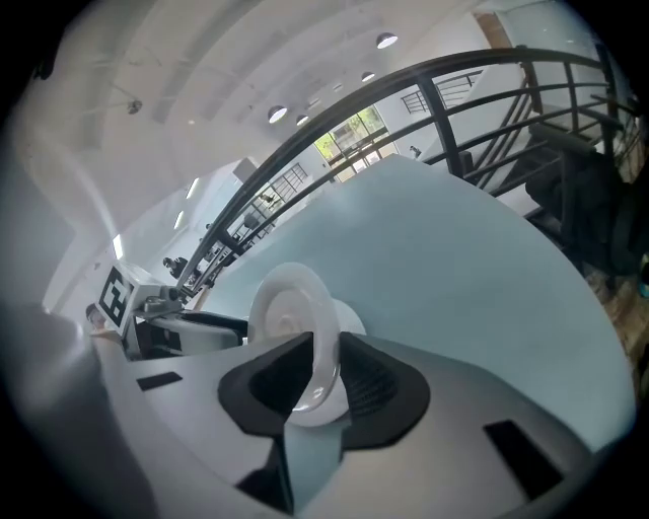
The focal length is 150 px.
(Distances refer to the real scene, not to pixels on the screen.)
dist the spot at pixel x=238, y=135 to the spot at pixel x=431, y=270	642.1 centimeters
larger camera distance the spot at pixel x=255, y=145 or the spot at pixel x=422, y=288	the spot at pixel x=255, y=145
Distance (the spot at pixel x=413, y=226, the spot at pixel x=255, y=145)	681.7 centimeters
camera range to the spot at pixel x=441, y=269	14.8 centimeters
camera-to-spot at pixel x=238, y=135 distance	394.3 centimeters
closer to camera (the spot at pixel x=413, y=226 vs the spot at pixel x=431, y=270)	the spot at pixel x=431, y=270
